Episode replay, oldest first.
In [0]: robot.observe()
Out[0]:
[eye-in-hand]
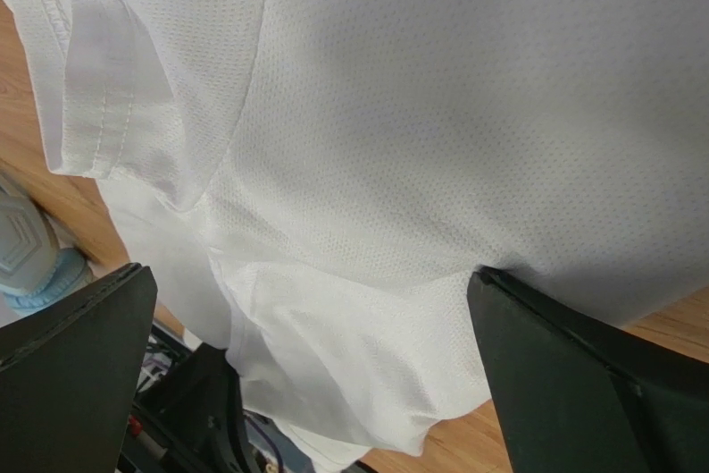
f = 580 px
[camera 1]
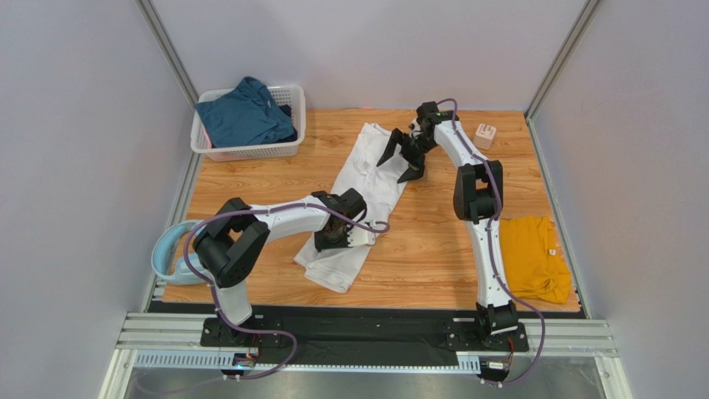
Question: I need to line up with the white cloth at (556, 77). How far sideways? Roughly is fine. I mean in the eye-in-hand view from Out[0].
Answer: right by 0.04 metres

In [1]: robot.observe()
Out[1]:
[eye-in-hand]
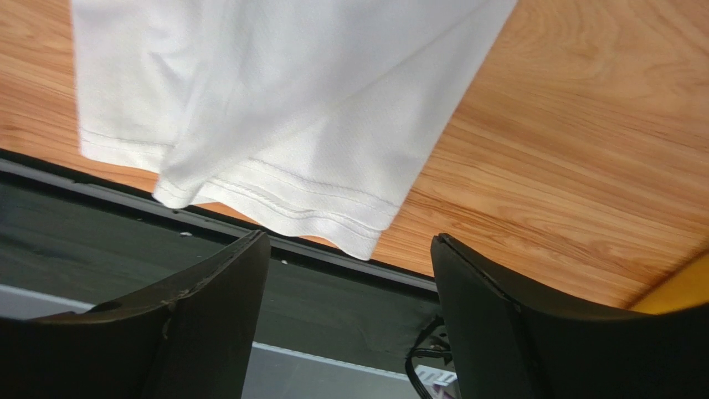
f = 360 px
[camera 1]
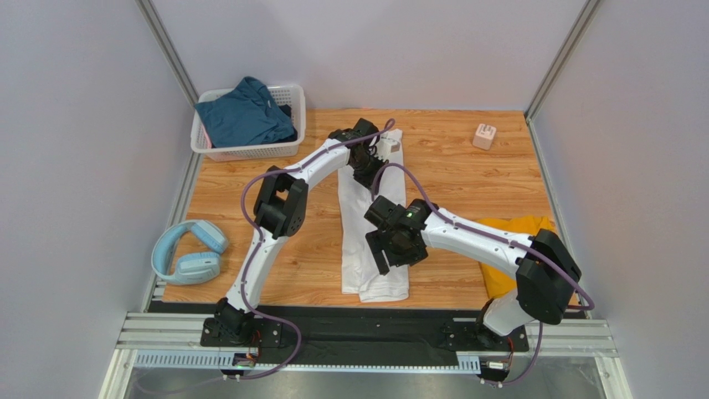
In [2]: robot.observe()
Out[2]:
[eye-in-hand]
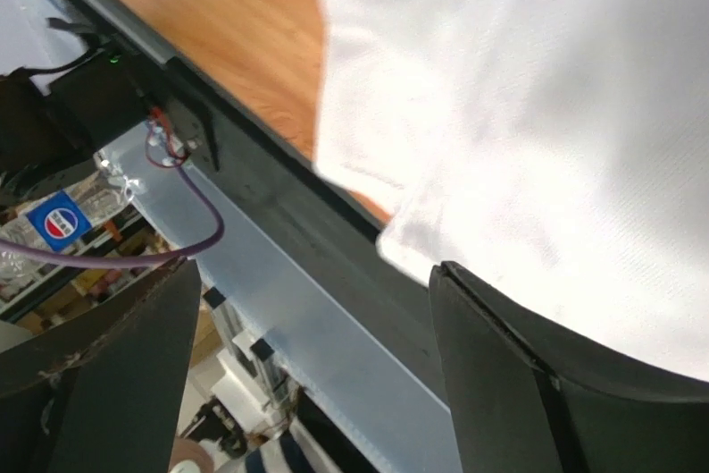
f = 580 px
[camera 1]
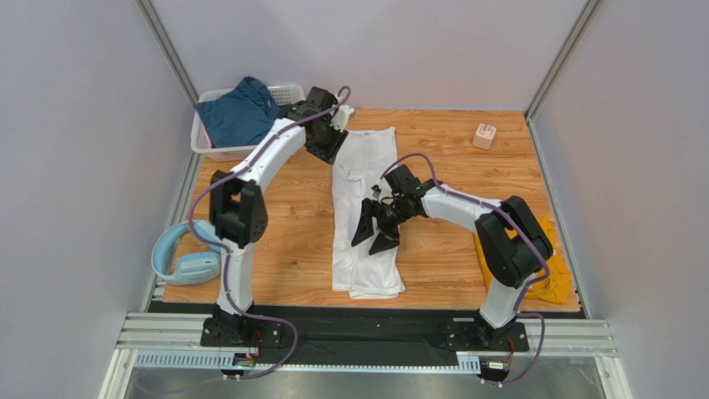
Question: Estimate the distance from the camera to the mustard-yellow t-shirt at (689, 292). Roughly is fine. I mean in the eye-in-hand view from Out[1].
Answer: around 0.24 metres

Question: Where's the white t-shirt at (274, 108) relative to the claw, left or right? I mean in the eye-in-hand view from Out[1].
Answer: left

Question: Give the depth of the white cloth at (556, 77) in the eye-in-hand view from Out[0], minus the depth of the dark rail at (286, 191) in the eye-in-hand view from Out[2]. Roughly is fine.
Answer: -0.29 metres

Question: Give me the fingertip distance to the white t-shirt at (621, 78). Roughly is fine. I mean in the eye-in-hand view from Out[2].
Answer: around 0.09 metres

